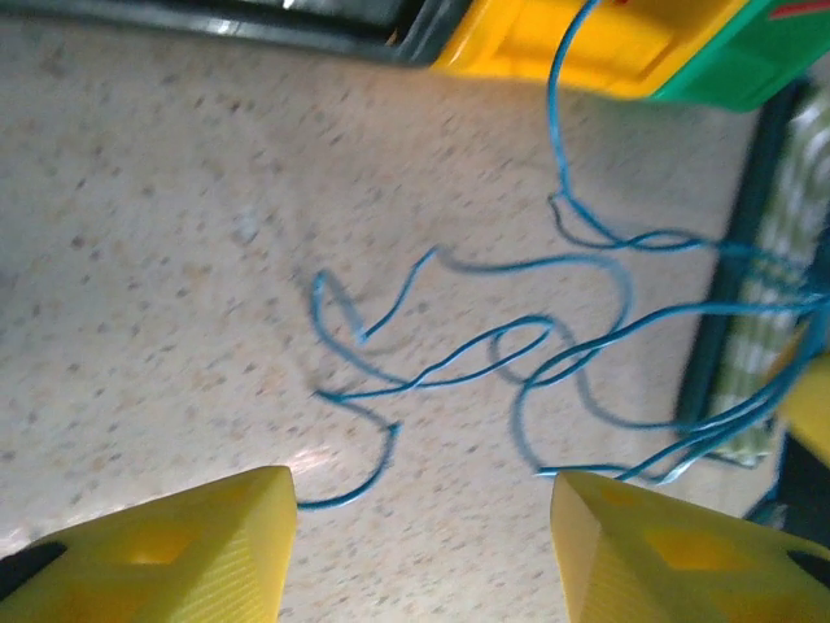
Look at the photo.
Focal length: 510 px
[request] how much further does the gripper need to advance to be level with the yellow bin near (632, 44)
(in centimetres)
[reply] The axial distance from the jaws to the yellow bin is 13.2cm.
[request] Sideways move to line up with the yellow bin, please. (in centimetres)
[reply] Measured left/right from the fingertips, the yellow bin sits 7.2cm right.
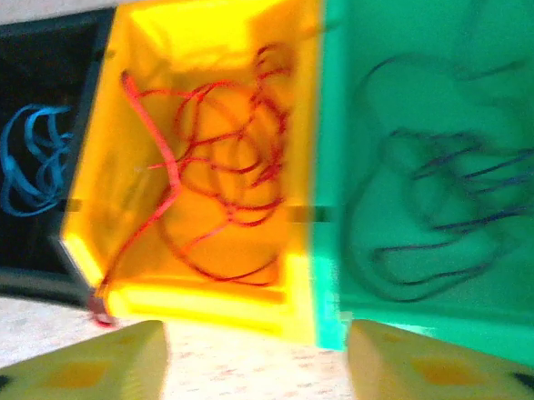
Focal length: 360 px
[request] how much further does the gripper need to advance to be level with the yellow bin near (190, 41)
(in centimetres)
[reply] The axial distance from the jaws to the yellow bin near (190, 41) is 16.8cm.
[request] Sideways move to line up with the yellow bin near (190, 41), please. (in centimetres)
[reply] Measured left/right from the fingertips, the yellow bin near (190, 41) sits 3.9cm left.
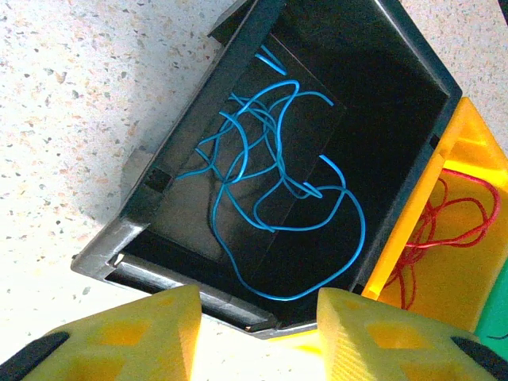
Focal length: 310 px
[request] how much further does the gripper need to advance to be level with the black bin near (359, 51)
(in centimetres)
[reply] The axial distance from the jaws to the black bin is 11.6cm.
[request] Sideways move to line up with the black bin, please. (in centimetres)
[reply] Measured left/right from the fingertips, the black bin sits 5.4cm right.
